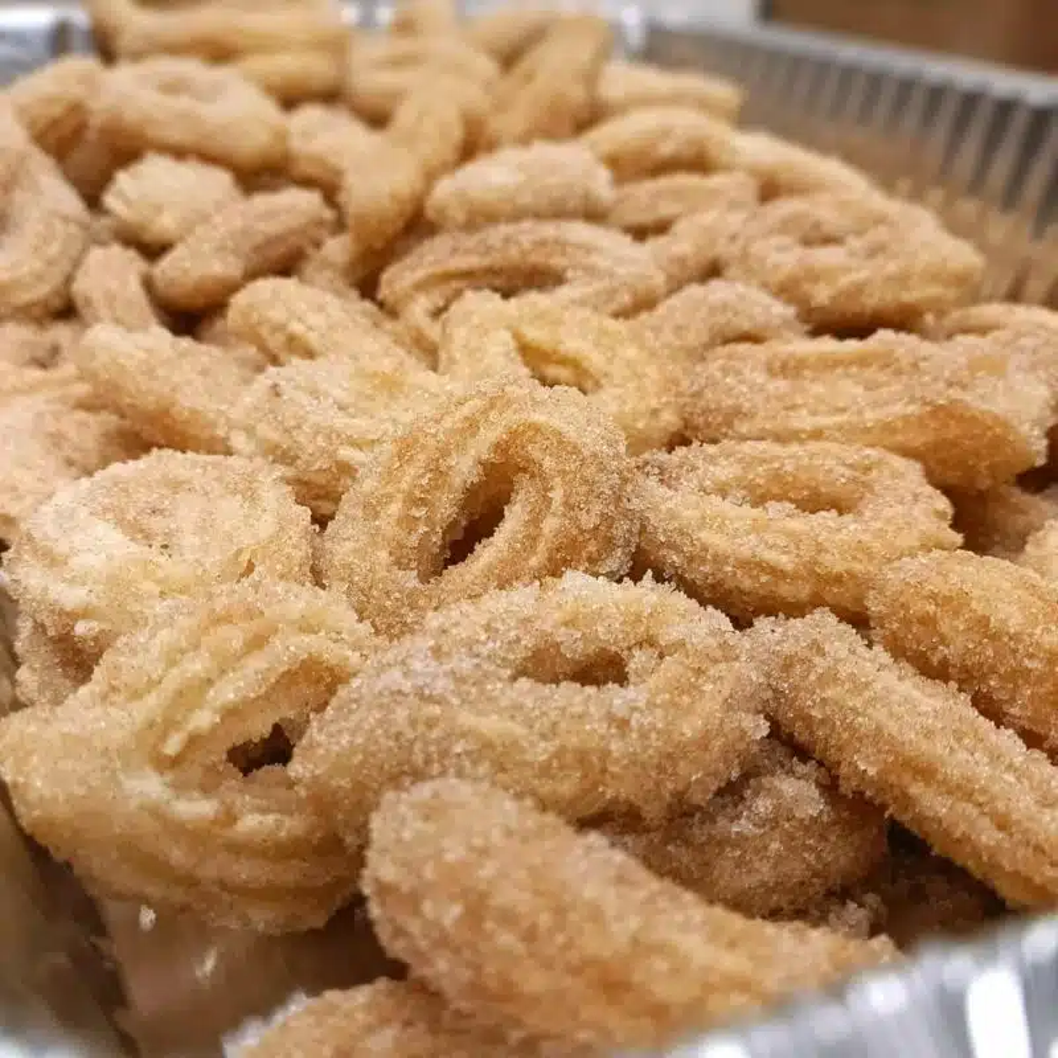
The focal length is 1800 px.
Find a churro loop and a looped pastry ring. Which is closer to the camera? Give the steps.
Churro loop: at (586, 938), depth ≈ 22.1 cm
Looped pastry ring: at (545, 704), depth ≈ 25.4 cm
Depths: 22.1 < 25.4
Closer to the camera: churro loop
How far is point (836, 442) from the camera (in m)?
0.328
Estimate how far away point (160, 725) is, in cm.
25.9
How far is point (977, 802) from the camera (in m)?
0.255
